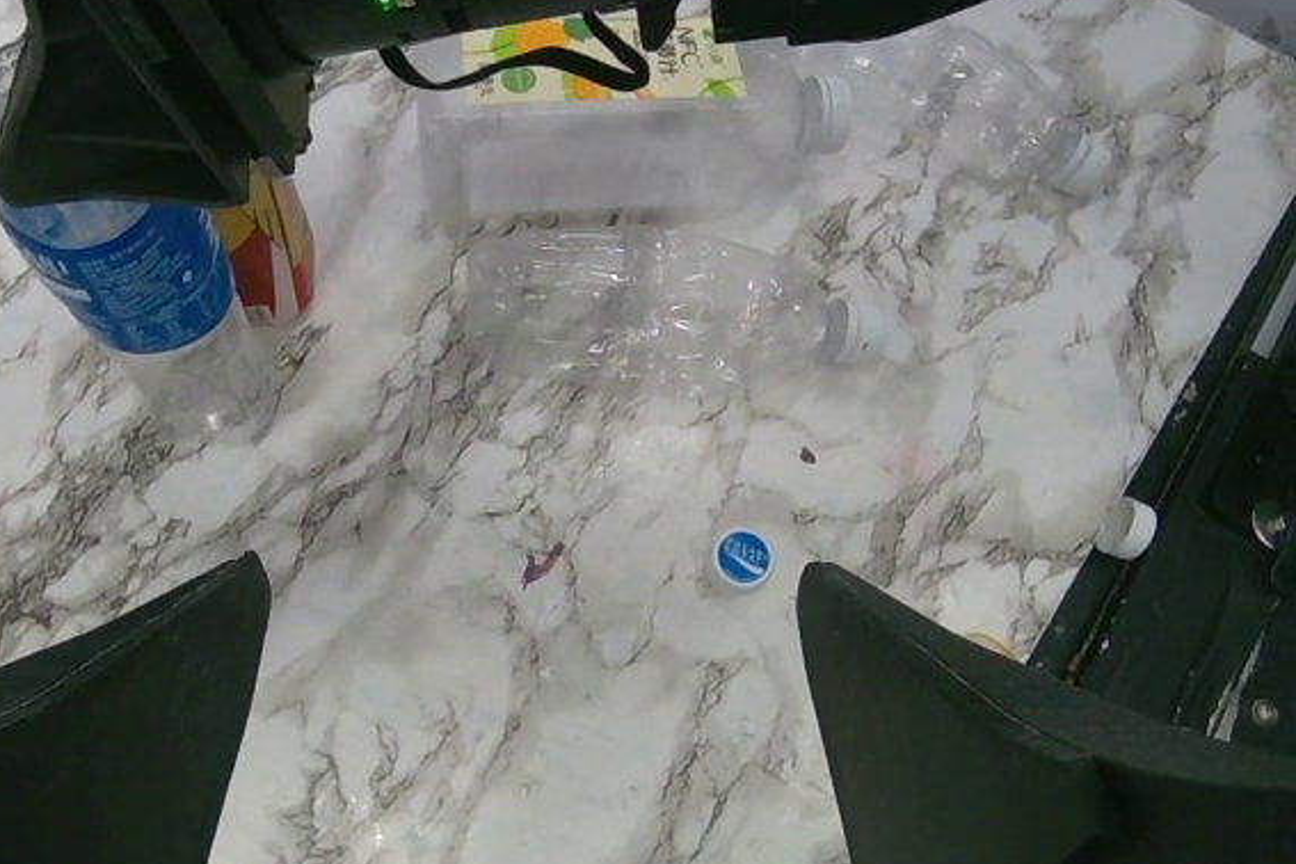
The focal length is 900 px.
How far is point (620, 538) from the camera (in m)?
0.435
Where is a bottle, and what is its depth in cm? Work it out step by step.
Position in the image: (140, 275)
Edges: (97, 339), (218, 235)
Apparent size = √((218 − 97)² + (339 − 235)²) = 160 px
Physical size ≈ 5.9 cm
Distance from the camera = focal length × physical size / apparent size = 900 × 5.9 / 160 = 33.2 cm
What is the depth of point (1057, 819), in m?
0.071
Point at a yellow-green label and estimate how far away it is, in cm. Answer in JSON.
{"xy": [693, 65], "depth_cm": 44.4}
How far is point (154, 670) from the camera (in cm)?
10.9
